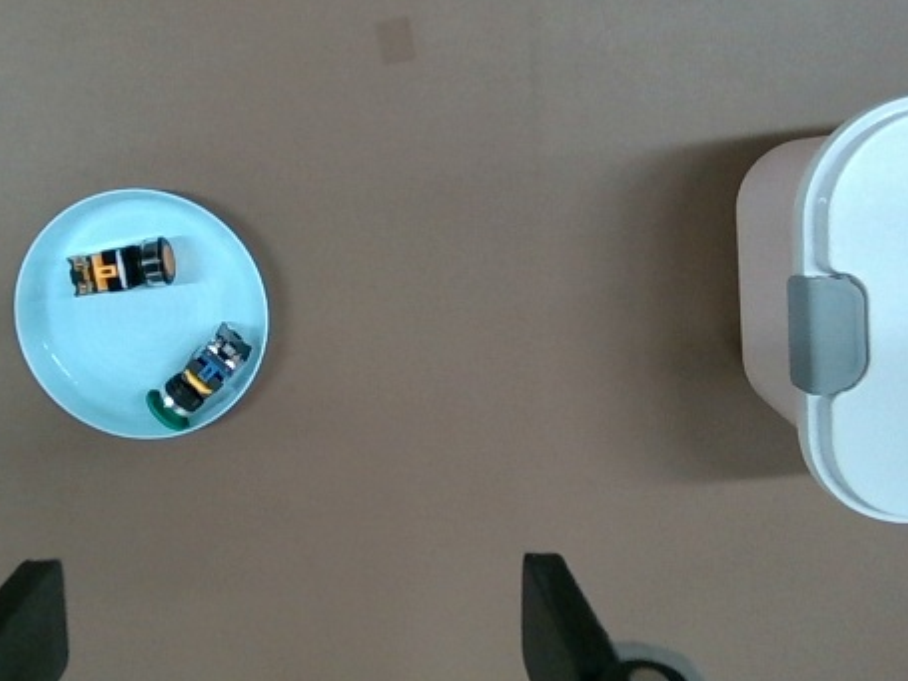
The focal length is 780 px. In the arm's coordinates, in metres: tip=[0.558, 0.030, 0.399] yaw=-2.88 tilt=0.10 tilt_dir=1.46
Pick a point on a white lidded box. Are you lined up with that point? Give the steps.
White lidded box: at (901, 310)
Spot straight below the gripper: (353, 262)
Offset right in the picture ≈ 0.293 m
Offset up in the picture ≈ -0.003 m
Picture right, in the arm's axes = (cos(yaw), sin(yaw)) = (cos(-2.88), sin(-2.88)) = (-0.966, -0.259)
Picture up, in the arm's axes = (-sin(yaw), cos(yaw)) = (0.259, -0.966)
Move = offset right × picture right + offset up × picture up = 0.293 × (-0.966, -0.259) + (-0.003) × (0.259, -0.966) = (-0.284, -0.073) m
New position = tip + move = (0.558, 0.030) + (-0.284, -0.073) = (0.274, -0.043) m
Distance to move = √((-0.284)² + (-0.073)²) = 0.293 m
Lined up (within 0.02 m)? 0.293 ≥ 0.02, so no
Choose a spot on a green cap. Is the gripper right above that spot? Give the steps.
Green cap: at (198, 376)
Spot straight below the gripper: (353, 262)
Offset right in the picture ≈ -0.110 m
Offset up in the picture ≈ -0.073 m
Picture right, in the arm's axes = (cos(yaw), sin(yaw)) = (cos(-2.88), sin(-2.88)) = (-0.966, -0.259)
Picture up, in the arm's axes = (-sin(yaw), cos(yaw)) = (0.259, -0.966)
Move = offset right × picture right + offset up × picture up = -0.110 × (-0.966, -0.259) + (-0.073) × (0.259, -0.966) = (0.087, 0.099) m
New position = tip + move = (0.558, 0.030) + (0.087, 0.099) = (0.645, 0.129) m
Distance to move = √(0.087² + 0.099²) = 0.132 m
Lined up (within 0.02 m)? 0.132 ≥ 0.02, so no
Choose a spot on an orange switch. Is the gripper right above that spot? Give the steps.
Orange switch: at (120, 268)
Spot straight below the gripper: (353, 262)
Offset right in the picture ≈ -0.159 m
Offset up in the picture ≈ 0.004 m
Picture right, in the arm's axes = (cos(yaw), sin(yaw)) = (cos(-2.88), sin(-2.88)) = (-0.966, -0.259)
Picture up, in the arm's axes = (-sin(yaw), cos(yaw)) = (0.259, -0.966)
Move = offset right × picture right + offset up × picture up = -0.159 × (-0.966, -0.259) + 0.004 × (0.259, -0.966) = (0.155, 0.037) m
New position = tip + move = (0.558, 0.030) + (0.155, 0.037) = (0.713, 0.067) m
Distance to move = √(0.155² + 0.037²) = 0.159 m
Lined up (within 0.02 m)? 0.159 ≥ 0.02, so no
